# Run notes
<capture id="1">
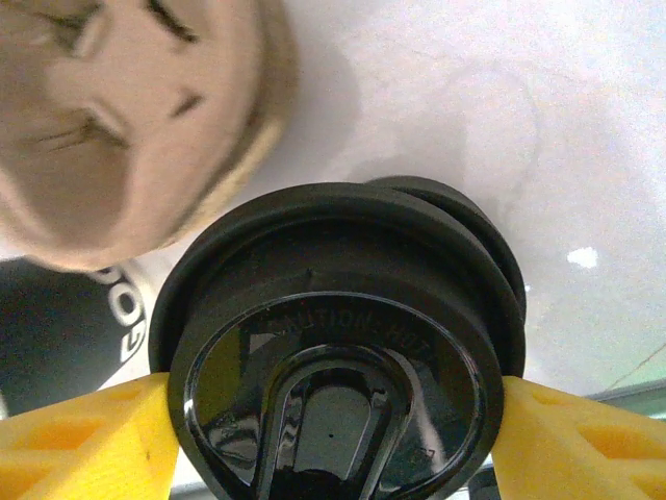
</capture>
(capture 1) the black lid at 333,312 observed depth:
7.4 cm
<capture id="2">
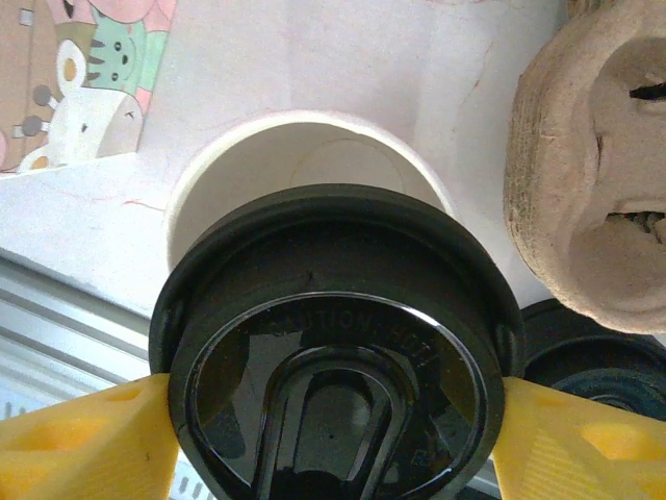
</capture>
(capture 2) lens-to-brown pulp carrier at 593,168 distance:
12.3 cm
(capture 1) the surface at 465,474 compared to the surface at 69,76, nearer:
the surface at 465,474
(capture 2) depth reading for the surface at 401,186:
21.0 cm
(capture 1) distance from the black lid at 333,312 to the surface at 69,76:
13.9 cm
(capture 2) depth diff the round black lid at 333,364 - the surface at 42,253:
-17.3 cm
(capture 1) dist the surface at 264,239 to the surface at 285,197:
0.9 cm
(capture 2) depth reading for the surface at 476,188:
20.7 cm
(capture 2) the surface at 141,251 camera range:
24.5 cm
